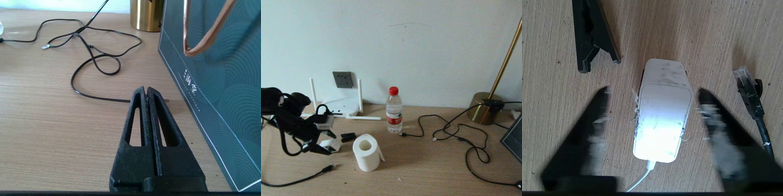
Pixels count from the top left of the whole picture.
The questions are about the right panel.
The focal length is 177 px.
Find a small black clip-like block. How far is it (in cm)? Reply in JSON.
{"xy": [592, 35], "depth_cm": 12.6}
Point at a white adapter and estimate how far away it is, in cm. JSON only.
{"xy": [665, 109], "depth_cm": 9.0}
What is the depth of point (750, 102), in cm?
13.3
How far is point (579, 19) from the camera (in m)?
0.123
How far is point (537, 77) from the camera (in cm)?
15.5
